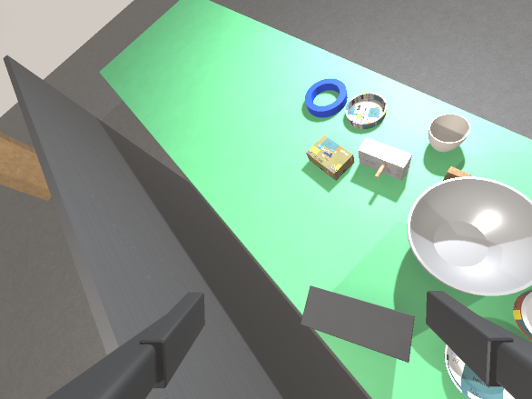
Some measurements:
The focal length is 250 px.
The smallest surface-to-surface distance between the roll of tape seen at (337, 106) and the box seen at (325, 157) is 8.1 centimeters.
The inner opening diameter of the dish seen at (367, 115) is 8.9 centimeters.
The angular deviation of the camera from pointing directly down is 33 degrees.
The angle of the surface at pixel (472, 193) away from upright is 27 degrees.
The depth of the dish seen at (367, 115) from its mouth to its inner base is 1.7 centimeters.
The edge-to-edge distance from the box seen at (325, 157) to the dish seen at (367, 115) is 7.3 centimeters.
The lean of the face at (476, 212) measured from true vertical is 47 degrees.
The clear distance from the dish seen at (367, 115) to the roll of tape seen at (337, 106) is 1.4 centimeters.
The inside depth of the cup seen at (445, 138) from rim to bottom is 4.8 centimeters.
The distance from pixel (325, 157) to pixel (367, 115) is 16.4 centimeters.
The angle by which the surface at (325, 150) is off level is 0 degrees.
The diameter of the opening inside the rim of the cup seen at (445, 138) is 6.7 centimeters.
